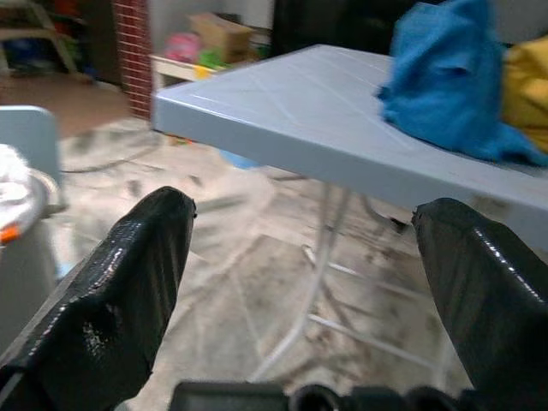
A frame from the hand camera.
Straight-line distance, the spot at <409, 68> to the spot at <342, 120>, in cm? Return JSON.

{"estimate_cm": 9.4}

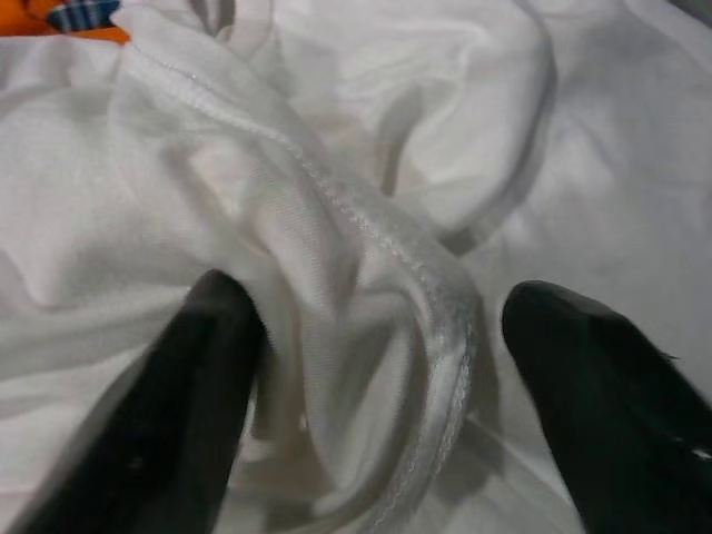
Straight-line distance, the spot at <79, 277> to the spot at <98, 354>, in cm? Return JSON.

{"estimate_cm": 1.7}

